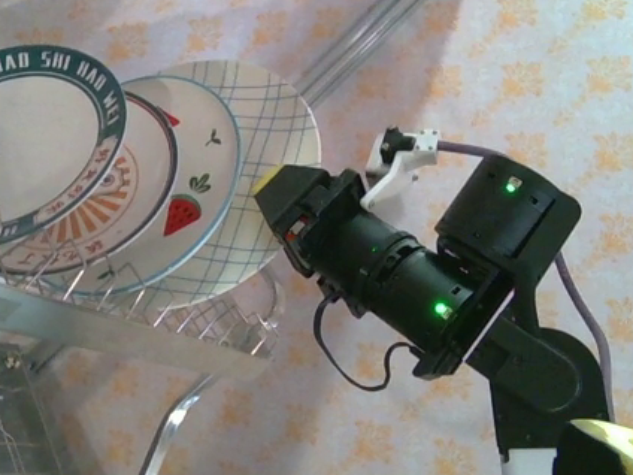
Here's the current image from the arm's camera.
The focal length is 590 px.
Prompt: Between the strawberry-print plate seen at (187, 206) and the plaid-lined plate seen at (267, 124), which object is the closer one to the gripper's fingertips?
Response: the strawberry-print plate

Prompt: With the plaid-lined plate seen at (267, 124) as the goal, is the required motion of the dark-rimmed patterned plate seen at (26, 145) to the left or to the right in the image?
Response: right

